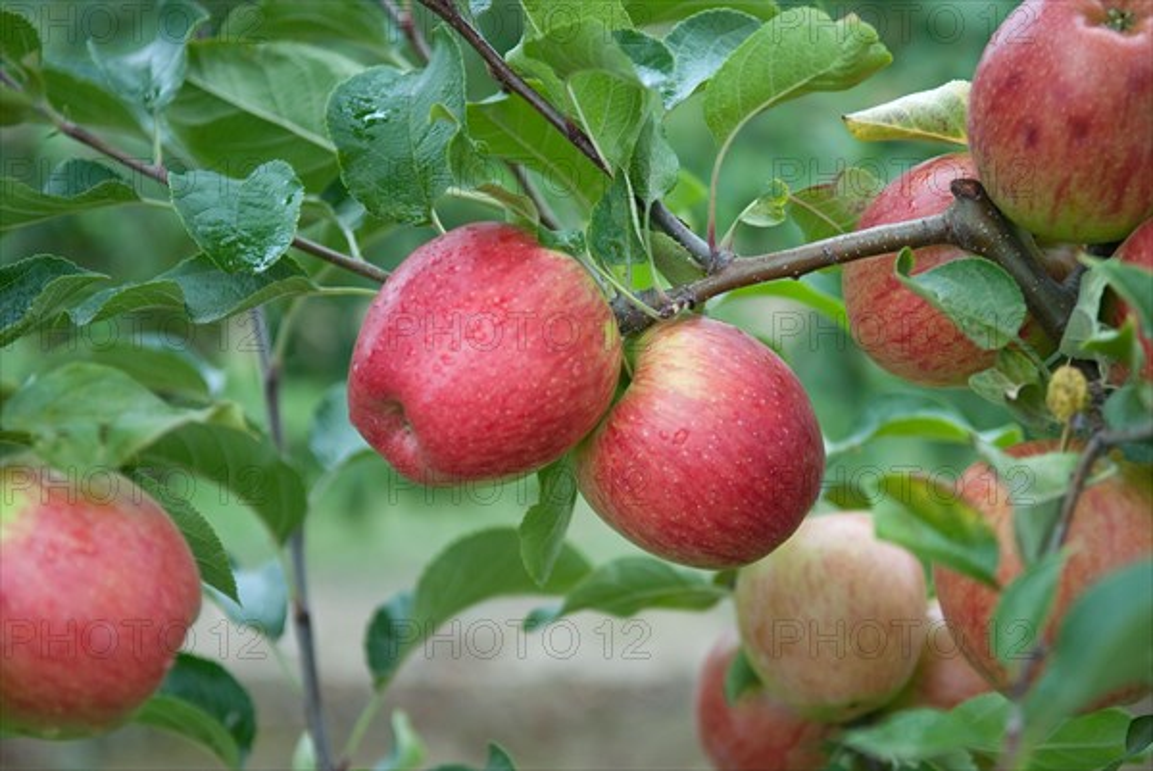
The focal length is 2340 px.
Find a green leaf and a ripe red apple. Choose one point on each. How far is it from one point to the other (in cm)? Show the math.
Green leaf: pixel (196, 293), depth: about 66.5 cm
Ripe red apple: pixel (483, 358), depth: about 63.0 cm
Difference across the image: about 8.5 cm
Depth difference = 66.5 - 63.0 = 3.5 cm
Distance = sqrt(difference across the image^2 + depth difference^2) = sqrt(8.5^2 + 3.5^2) = 9.2 cm
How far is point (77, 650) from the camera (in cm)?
60.1
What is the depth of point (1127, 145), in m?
0.606
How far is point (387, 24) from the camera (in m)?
0.854
